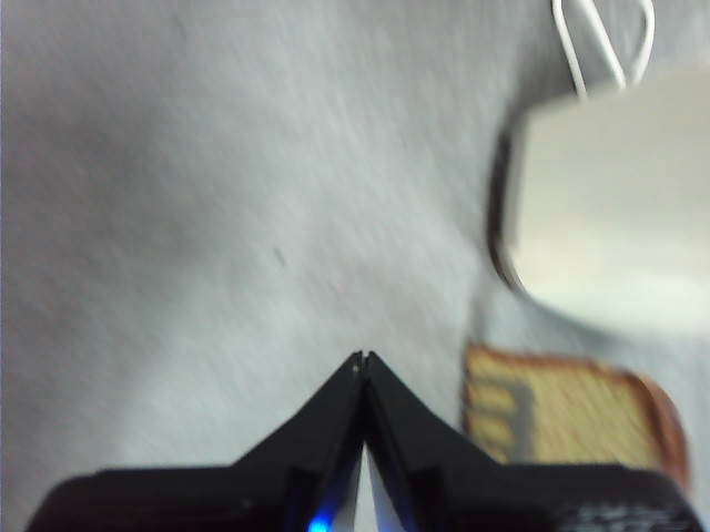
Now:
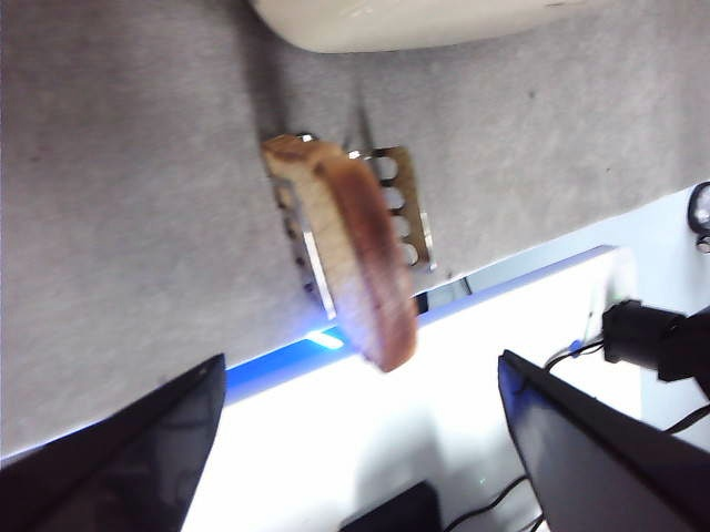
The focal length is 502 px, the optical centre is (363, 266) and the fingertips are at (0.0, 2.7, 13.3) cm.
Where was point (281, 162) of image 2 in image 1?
[513, 365]
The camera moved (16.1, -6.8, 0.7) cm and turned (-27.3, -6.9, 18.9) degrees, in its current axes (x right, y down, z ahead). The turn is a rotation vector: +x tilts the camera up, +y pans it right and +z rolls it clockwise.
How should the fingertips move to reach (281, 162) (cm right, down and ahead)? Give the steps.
In image 1: (513, 365)
Lens distortion: small
Without the rotation = (513, 365) rotated by (27.3, 6.9, -18.9) degrees = (575, 52)
Disparity in x = 575 - 281 = 294 px
Pixels from centre = 575 - 363 = 212 px
Depth = (focal length * move right - pixels from centre * move ahead) / disparity = (502 * 16.1 - 212 * 0.7) / 294 = (8082.2 - 148.4) / 294 = 7933.8 / 294 = 27.0 cm
Right of the camera = (x - centre x) * depth / focal length = (281 - 363) * 27.0 / 502 = -4.4 cm
Down from the camera = (y - centre y) * depth / focal length = (162 - 266) * 27.0 / 502 = -5.6 cm
From the fingertips = (right, down, depth) - fingertips = (-4.4, -5.6, 27.0) - (0.0, 2.7, 13.3) = (-4.4, -8.3, 13.7) cm
Would closing now pinch that exact spot? no
